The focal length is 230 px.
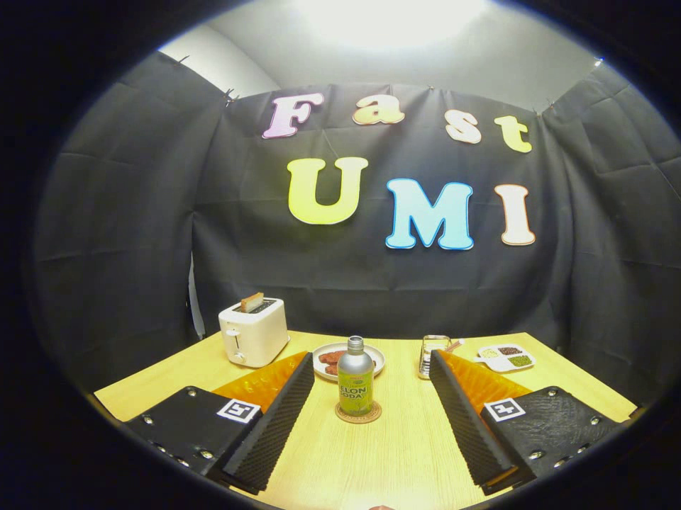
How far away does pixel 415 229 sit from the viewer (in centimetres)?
82.2

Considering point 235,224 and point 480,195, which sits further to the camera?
point 235,224

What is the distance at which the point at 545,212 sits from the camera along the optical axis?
0.69 m

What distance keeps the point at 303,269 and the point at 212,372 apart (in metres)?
0.56

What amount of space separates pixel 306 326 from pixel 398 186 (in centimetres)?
73.0

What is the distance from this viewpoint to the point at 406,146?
2.781 ft

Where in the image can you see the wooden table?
(381, 453)

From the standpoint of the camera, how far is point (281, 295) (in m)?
0.93

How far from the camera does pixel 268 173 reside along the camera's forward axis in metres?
0.96

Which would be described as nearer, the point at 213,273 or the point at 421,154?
the point at 421,154

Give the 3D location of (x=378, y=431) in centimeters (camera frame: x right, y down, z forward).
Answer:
(5.1, 35.6, 28.8)

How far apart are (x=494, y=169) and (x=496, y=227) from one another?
0.989 ft

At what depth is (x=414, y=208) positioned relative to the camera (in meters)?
0.82

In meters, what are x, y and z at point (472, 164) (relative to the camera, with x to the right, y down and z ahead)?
(0.531, -0.444, 0.783)

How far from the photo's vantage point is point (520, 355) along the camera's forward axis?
449 mm

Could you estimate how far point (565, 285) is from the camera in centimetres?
61.8

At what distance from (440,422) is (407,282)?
23.11 inches
